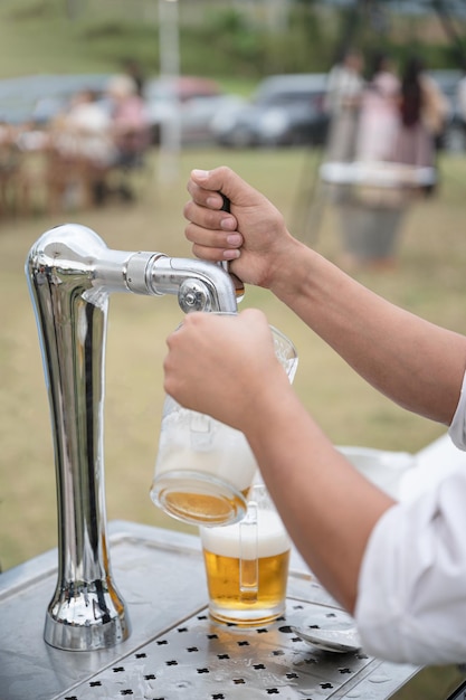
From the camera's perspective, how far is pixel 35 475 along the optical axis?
10.5ft

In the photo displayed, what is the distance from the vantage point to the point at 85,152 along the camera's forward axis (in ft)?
25.6

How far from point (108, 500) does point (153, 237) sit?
13.6 feet

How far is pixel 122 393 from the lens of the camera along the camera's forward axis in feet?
13.5

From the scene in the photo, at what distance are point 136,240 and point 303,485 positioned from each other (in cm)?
630

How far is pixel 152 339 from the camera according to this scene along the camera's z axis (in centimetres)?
473

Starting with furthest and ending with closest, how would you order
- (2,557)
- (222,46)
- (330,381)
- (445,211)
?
(222,46) > (445,211) > (330,381) > (2,557)

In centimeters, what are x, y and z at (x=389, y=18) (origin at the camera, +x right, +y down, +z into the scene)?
(131, -277, 828)

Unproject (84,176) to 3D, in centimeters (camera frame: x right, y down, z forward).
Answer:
(-119, -139, 793)

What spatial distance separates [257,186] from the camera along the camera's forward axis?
30.8 ft

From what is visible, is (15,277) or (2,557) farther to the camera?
(15,277)

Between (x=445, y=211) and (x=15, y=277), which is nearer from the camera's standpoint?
(x=15, y=277)

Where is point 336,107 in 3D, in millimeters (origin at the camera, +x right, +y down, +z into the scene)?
(726, -1690, 6922)

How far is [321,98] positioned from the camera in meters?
11.0

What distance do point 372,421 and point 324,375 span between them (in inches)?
22.6

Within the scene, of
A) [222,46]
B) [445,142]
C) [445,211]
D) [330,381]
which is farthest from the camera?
[222,46]

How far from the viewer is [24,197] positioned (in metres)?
7.43

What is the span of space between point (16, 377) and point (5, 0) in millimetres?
8499

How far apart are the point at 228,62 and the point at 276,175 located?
10.6 ft

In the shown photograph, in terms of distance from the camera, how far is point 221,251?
3.27 ft

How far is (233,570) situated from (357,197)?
205 inches

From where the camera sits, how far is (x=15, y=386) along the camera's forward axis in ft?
13.2

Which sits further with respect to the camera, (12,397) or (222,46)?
(222,46)
